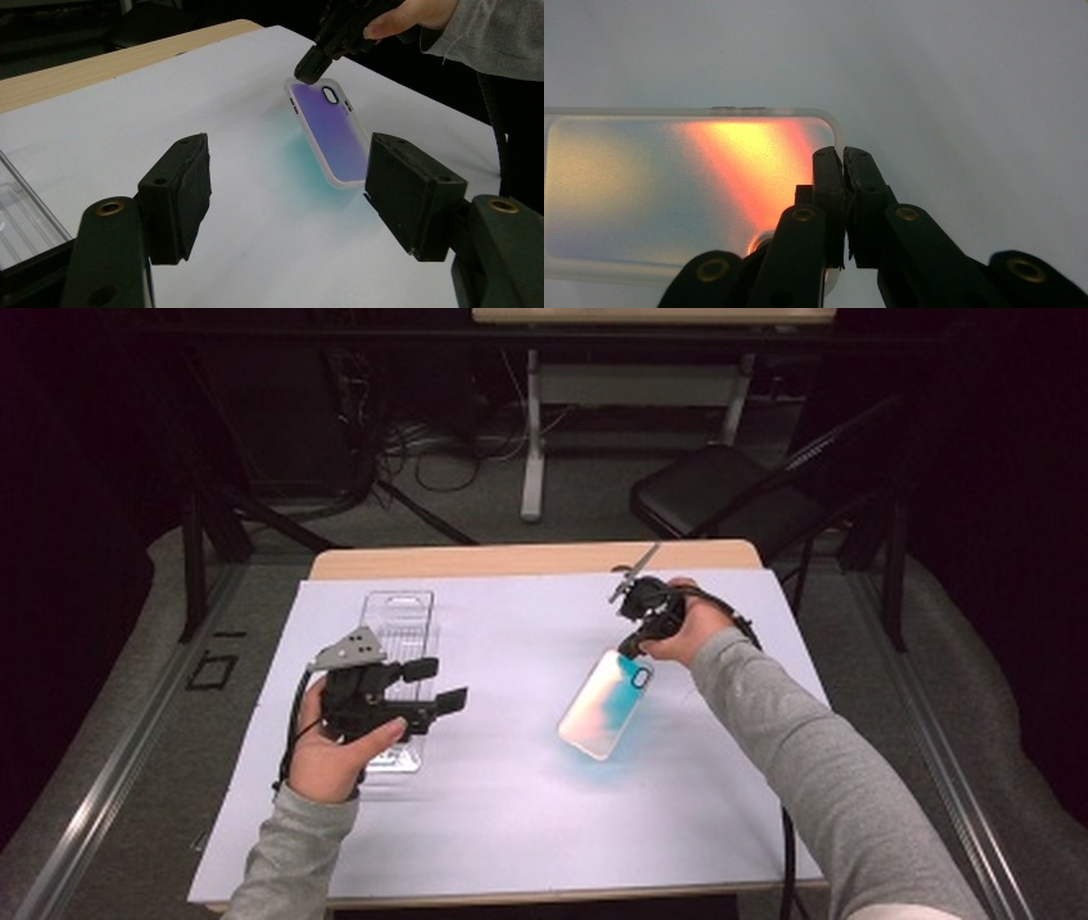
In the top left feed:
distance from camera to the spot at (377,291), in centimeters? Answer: 24.9 centimeters.
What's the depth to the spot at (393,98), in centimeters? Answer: 50.6 centimeters.
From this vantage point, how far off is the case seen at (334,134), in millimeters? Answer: 303 millimeters.
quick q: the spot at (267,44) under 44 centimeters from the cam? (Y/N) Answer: N.
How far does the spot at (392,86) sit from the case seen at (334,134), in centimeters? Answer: 30.8 centimeters.
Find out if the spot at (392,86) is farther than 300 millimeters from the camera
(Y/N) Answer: Y.
